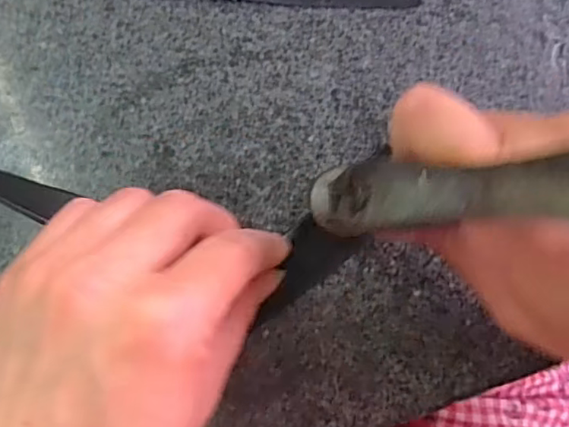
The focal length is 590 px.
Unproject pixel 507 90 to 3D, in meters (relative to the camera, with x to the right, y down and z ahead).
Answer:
(0.098, -0.055, 0.267)

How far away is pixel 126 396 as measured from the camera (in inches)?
6.52

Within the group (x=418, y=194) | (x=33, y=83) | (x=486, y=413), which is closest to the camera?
(x=418, y=194)

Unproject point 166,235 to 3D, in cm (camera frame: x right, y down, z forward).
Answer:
(-3.8, 0.7, 18.8)

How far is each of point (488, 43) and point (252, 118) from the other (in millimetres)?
110

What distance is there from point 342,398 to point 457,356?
5.3cm

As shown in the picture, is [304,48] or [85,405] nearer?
[85,405]

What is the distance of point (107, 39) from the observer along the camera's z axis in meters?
0.245

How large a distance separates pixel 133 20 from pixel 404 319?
0.569 feet

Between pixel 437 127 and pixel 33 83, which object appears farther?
pixel 33 83

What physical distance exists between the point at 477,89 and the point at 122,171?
0.159 metres

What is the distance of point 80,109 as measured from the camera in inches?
9.58

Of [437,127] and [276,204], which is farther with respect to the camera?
[276,204]

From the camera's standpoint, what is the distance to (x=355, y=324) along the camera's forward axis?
25.7 centimetres

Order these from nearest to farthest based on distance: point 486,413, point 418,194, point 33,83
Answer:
point 418,194 → point 33,83 → point 486,413

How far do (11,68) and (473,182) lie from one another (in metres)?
0.192

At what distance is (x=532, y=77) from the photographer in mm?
268

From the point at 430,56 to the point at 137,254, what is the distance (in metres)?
0.161

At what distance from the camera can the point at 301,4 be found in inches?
10.04

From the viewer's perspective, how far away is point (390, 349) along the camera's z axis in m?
0.258

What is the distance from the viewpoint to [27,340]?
171mm

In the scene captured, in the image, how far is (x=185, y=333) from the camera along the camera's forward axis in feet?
0.553

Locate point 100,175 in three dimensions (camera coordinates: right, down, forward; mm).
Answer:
(-78, -16, 244)
